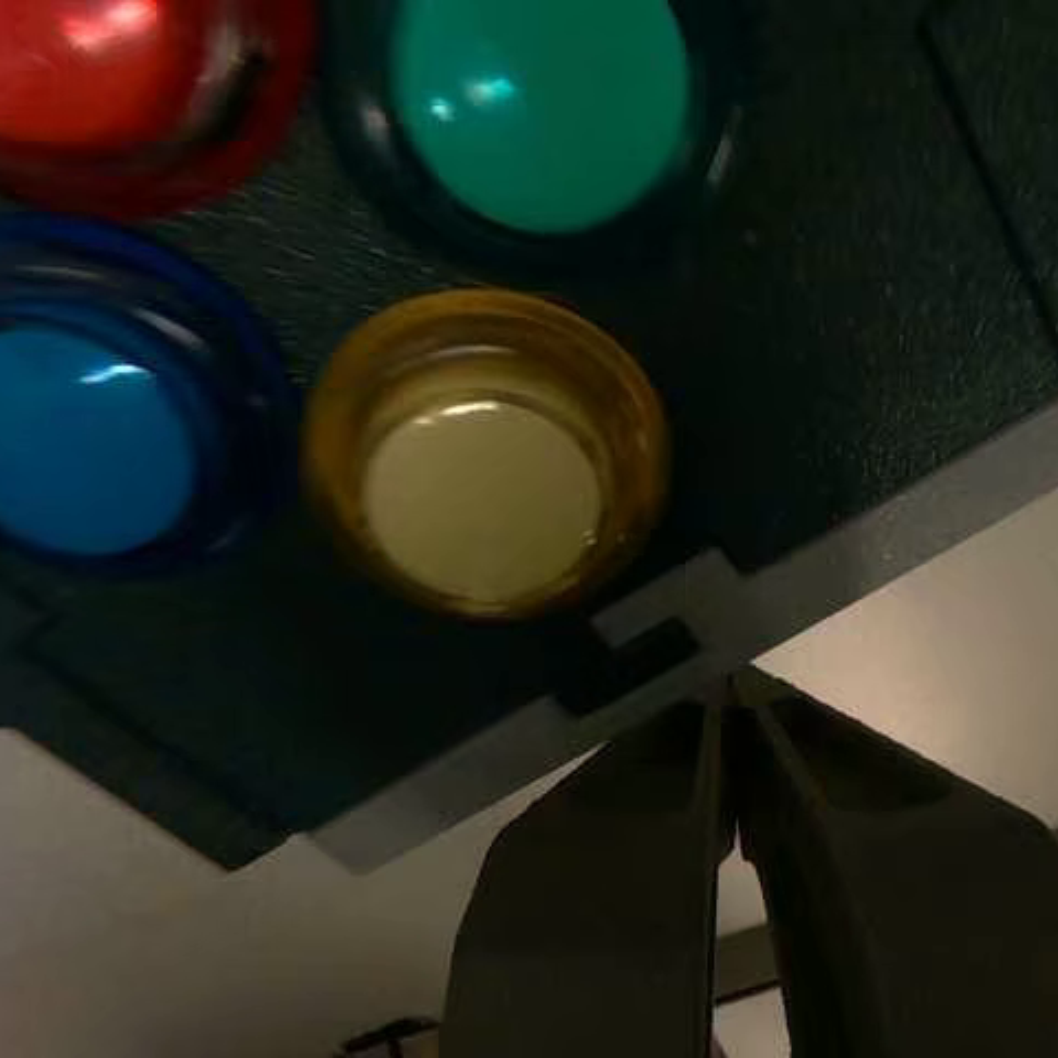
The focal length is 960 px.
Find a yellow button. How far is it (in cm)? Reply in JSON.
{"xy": [486, 474], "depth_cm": 8.1}
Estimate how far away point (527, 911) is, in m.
0.066
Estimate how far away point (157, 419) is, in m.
0.074
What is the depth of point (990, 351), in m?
0.089
